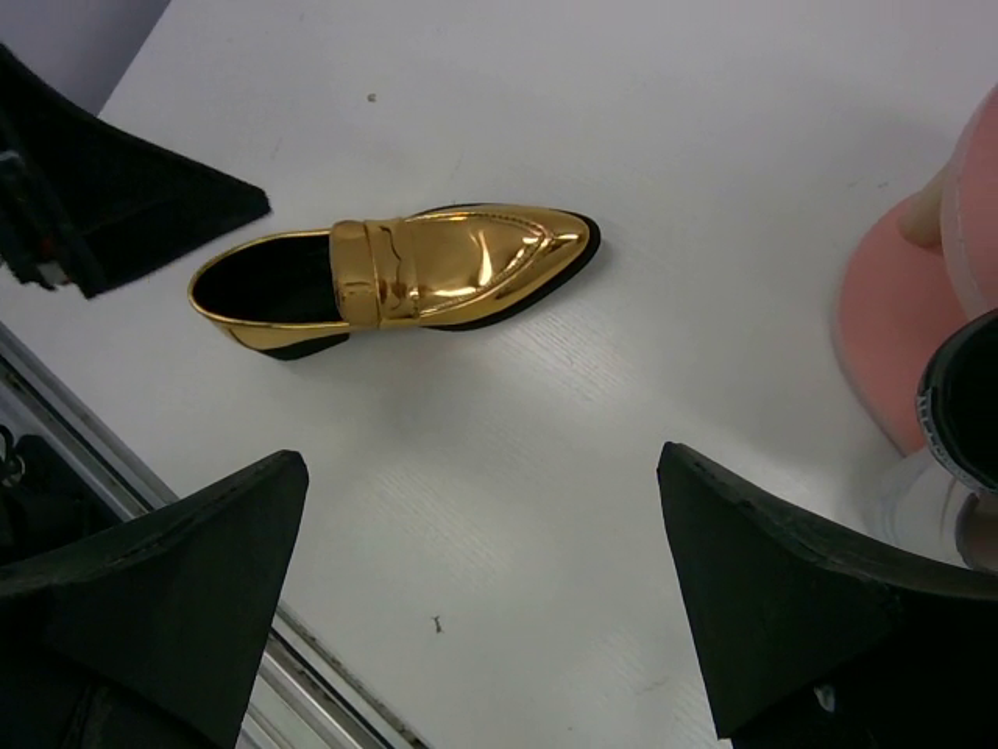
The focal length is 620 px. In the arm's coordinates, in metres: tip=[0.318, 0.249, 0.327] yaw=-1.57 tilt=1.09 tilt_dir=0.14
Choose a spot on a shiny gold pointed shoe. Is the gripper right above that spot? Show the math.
Shiny gold pointed shoe: pixel (459, 266)
Spot straight below the gripper: (609, 487)
Gap right in the picture ≈ -0.087 m
Gap up in the picture ≈ 0.149 m
Picture right, in the arm's axes = (cos(yaw), sin(yaw)) = (cos(-1.57), sin(-1.57)) = (0.001, -1.000)
Picture up, in the arm's axes = (-sin(yaw), cos(yaw)) = (1.000, 0.001)
Move = gap right × picture right + gap up × picture up = -0.087 × (0.001, -1.000) + 0.149 × (1.000, 0.001) = (0.149, 0.087) m
Goal = tip + move = (0.318, 0.249) + (0.149, 0.087) = (0.467, 0.336) m
Distance to move = √(0.149² + 0.087²) = 0.173 m
Lined up (within 0.02 m)? 0.173 ≥ 0.02, so no
